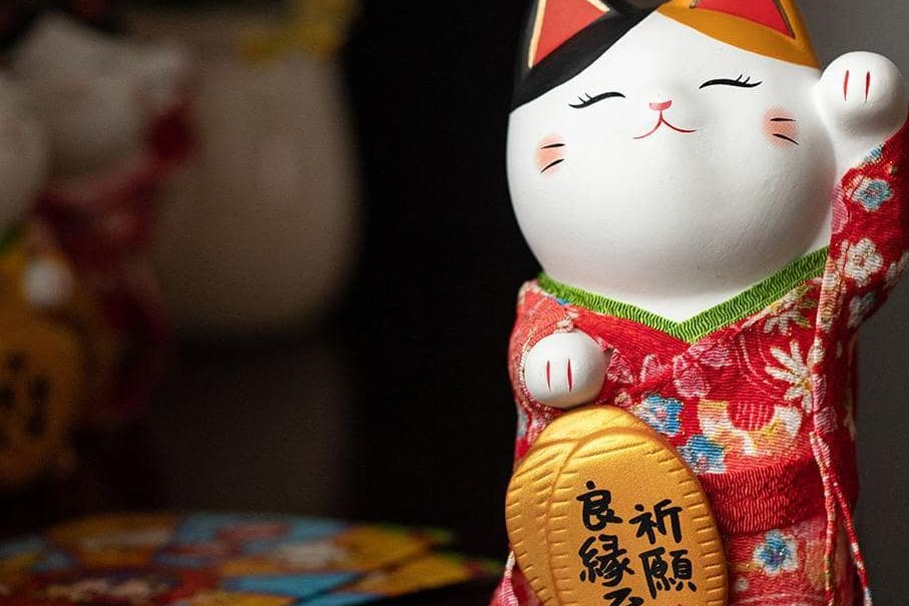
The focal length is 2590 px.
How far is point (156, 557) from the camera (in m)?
0.642
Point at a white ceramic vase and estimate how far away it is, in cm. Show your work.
Position in the image: (255, 183)
Edges: (248, 11), (262, 334)
Span in the image = sqrt((262 - 248)^2 + (334 - 11)^2) = 323 px
Actual span: about 11.6 cm
Distance = focal length * actual span / span in the image = 2590 * 11.6 / 323 = 93.0 cm
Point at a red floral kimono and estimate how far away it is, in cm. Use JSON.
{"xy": [743, 438], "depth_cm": 53.5}
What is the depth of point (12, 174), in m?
0.702
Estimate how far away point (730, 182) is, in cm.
52.4
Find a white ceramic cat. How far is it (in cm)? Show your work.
Position in the image: (682, 148)
Edges: (525, 385), (802, 21)
Span in the image = sqrt((802 - 525)^2 + (385 - 21)^2) = 457 px
Actual span: about 9.3 cm
Distance = focal length * actual span / span in the image = 2590 * 9.3 / 457 = 52.7 cm
